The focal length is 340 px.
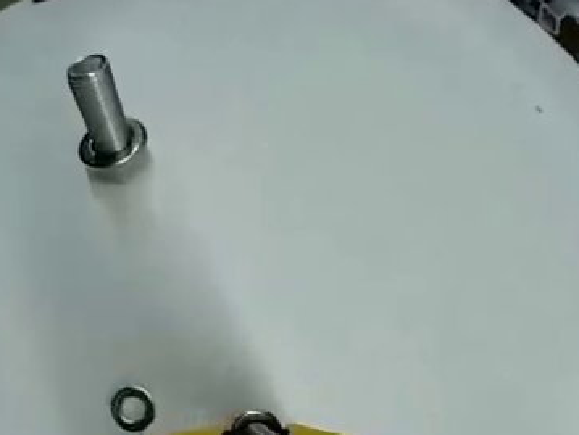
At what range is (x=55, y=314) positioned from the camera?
12.6cm

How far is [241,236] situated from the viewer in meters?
0.162

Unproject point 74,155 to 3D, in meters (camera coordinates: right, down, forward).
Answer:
(-0.124, -0.042, 0.172)

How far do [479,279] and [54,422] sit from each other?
233 mm

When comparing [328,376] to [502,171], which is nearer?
[328,376]

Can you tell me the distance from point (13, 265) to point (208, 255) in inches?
4.17

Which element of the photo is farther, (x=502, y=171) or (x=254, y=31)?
(x=254, y=31)

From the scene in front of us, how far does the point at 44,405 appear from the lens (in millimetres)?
104

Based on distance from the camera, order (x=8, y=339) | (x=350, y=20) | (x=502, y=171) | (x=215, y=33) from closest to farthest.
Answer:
(x=8, y=339) → (x=502, y=171) → (x=215, y=33) → (x=350, y=20)

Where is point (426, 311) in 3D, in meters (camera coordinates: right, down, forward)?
(0.071, 0.045, 0.160)

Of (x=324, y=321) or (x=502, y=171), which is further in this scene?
(x=502, y=171)

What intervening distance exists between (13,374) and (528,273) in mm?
304

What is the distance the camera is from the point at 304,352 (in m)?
0.140

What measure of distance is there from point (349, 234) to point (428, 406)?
95 mm

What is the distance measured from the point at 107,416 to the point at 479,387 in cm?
18.3

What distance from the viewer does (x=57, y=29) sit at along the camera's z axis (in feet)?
0.821

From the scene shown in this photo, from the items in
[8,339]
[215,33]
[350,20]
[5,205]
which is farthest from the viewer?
[350,20]

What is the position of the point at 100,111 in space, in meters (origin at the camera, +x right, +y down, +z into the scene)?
(-0.082, -0.052, 0.133)

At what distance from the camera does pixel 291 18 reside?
285mm

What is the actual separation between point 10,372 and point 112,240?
0.277 feet

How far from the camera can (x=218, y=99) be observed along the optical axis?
0.209 m

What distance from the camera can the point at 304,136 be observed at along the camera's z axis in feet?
0.665

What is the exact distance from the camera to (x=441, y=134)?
233mm
